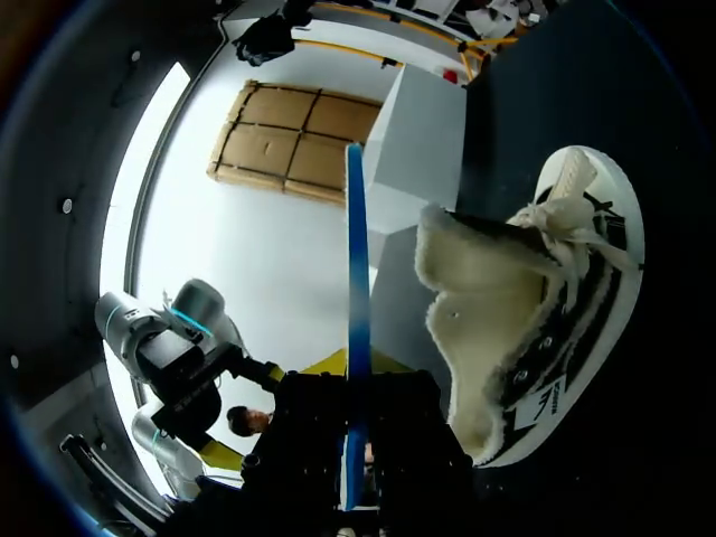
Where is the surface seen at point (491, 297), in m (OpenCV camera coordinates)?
(0.088, 0.021, 0.140)

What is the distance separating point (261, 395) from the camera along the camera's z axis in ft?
4.751

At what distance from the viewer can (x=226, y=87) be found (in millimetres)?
1317

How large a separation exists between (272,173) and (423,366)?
4.529ft

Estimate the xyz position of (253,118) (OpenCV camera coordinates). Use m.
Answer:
(-0.722, -1.007, 1.261)

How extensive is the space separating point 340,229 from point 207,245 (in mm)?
936

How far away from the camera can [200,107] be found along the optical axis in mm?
1299

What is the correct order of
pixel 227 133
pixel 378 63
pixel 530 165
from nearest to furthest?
pixel 530 165 < pixel 227 133 < pixel 378 63

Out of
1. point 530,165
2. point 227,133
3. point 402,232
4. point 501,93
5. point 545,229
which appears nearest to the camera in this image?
point 545,229

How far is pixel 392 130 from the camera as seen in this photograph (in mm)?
327

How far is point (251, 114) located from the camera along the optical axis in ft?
4.120

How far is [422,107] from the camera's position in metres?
0.336

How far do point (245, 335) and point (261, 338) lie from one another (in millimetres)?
116

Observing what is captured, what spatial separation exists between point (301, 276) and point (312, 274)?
0.245 ft

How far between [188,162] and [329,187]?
1.164 meters

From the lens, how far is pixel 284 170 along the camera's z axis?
4.345 ft

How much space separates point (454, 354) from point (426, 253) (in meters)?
0.076

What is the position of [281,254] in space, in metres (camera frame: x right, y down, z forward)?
(-0.505, -0.075, 1.471)

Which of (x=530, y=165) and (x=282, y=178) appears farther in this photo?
(x=282, y=178)

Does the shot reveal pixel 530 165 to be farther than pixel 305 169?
No

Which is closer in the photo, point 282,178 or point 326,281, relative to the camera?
point 282,178

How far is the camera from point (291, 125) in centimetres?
130.5

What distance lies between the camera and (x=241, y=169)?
128.0cm
